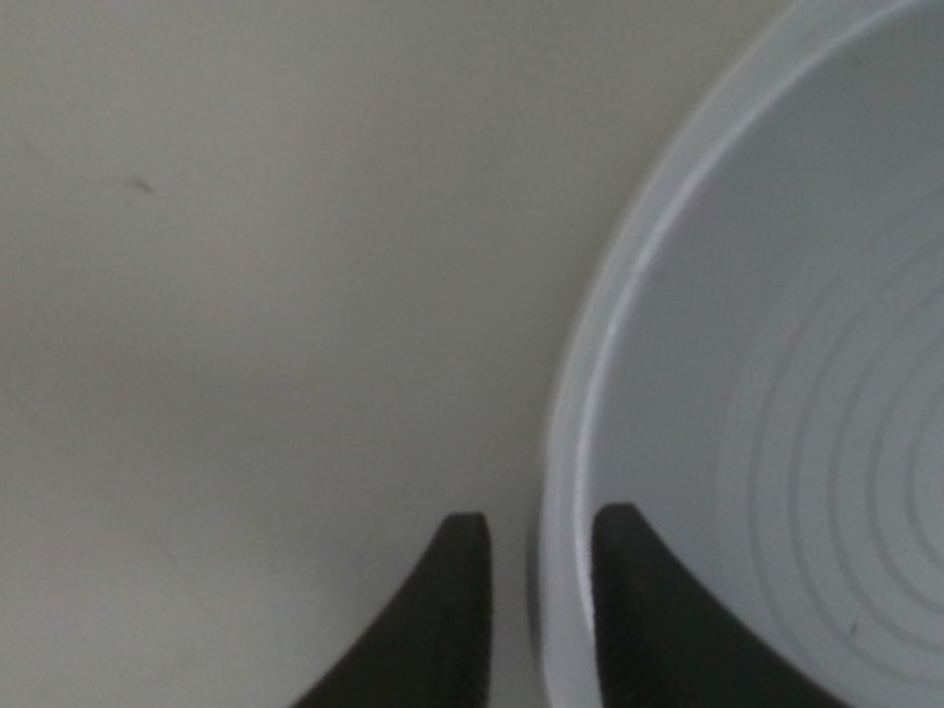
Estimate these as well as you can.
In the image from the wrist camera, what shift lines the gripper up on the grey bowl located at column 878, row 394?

6 cm right and 1 cm up.

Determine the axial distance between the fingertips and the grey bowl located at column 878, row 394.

5 cm.

